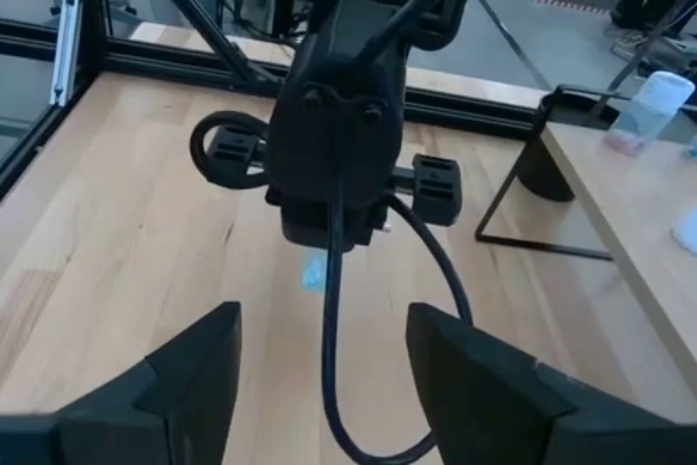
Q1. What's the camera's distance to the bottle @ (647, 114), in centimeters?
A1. 37.7 centimeters

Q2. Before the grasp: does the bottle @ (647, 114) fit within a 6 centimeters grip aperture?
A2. yes

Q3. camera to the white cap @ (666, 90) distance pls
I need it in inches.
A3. 14.3 inches

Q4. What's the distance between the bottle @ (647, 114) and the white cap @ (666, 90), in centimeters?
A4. 2.1 centimeters

